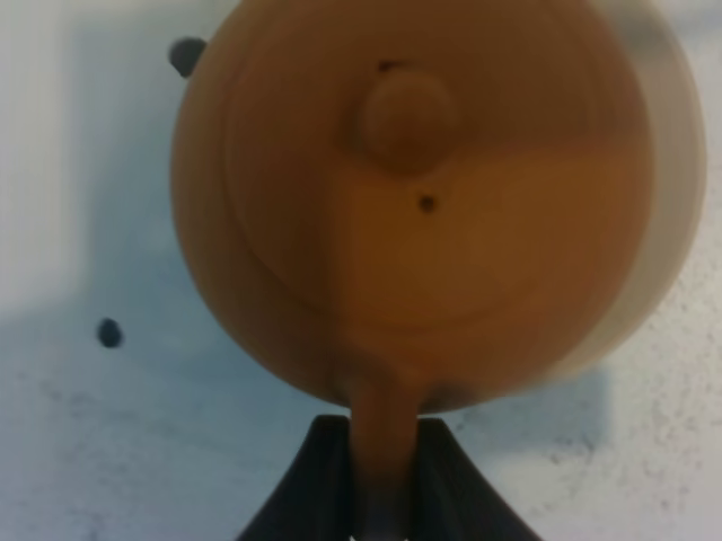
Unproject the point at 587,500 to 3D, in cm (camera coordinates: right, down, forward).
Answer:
(5.3, 5.5, 16.2)

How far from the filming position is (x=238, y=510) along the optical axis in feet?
0.573

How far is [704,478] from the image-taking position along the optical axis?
6.17 inches

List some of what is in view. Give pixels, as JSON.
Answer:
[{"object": "brown teapot", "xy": [430, 202]}]

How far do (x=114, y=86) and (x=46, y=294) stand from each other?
2.27 inches

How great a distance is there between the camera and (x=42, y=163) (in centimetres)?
18.0

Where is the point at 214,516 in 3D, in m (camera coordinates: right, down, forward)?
(-0.037, 0.064, 0.176)

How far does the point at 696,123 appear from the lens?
15.0 cm

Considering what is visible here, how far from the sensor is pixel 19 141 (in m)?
0.181

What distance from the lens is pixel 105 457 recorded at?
0.183 meters

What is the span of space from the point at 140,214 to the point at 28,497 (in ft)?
0.280

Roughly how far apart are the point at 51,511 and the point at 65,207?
0.270ft

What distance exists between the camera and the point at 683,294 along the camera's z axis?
0.153m

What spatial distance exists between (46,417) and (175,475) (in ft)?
0.130

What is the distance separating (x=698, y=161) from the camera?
150 millimetres
